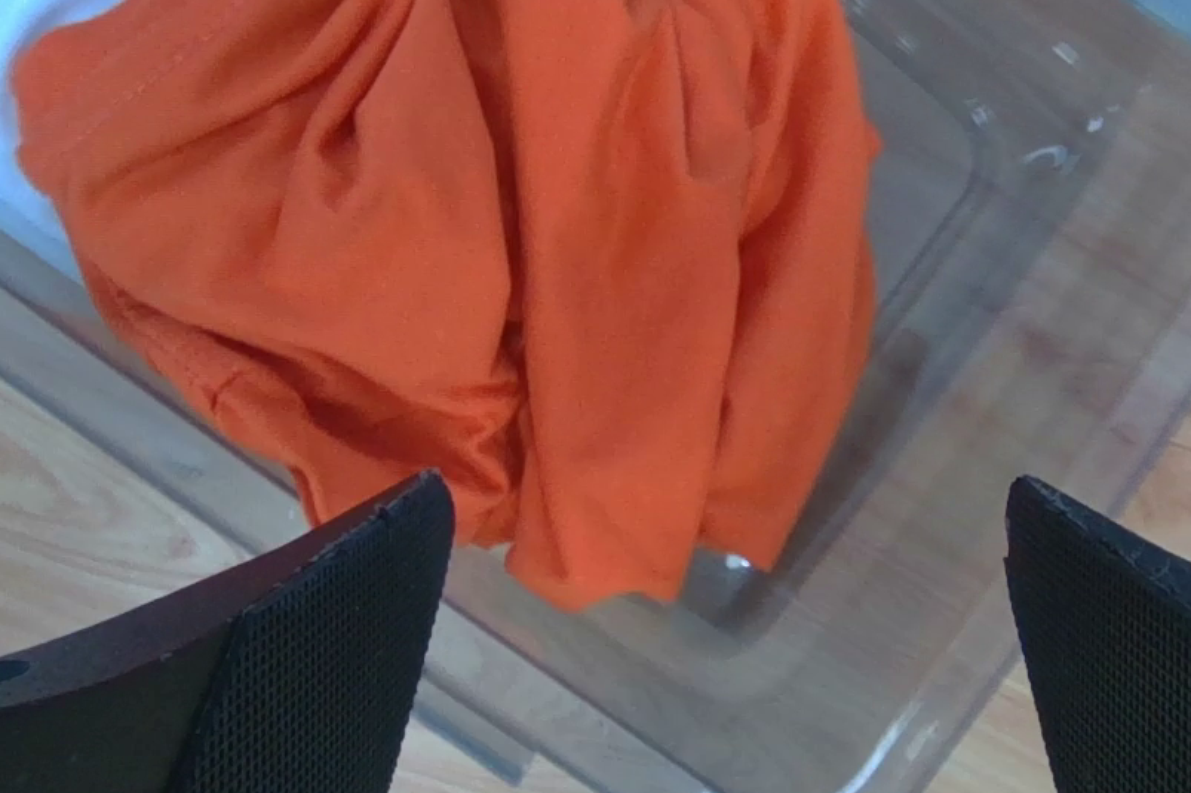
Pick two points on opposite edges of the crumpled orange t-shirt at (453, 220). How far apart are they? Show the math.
True span ≈ 20.9 cm
Opposite edges: (61, 220), (863, 220)
Apparent span = 863 - 61 = 802 px
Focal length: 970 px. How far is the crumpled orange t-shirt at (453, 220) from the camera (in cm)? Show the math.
Distance from the camera = focal length · true span / apparent span = 970 · 20.9 / 802 = 25.3 cm
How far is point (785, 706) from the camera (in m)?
0.337
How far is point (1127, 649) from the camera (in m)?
0.102
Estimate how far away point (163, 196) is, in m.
0.230
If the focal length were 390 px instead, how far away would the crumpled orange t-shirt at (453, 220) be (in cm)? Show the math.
Distance from the camera = focal length · true span / apparent span = 390 · 20.9 / 802 = 10.2 cm
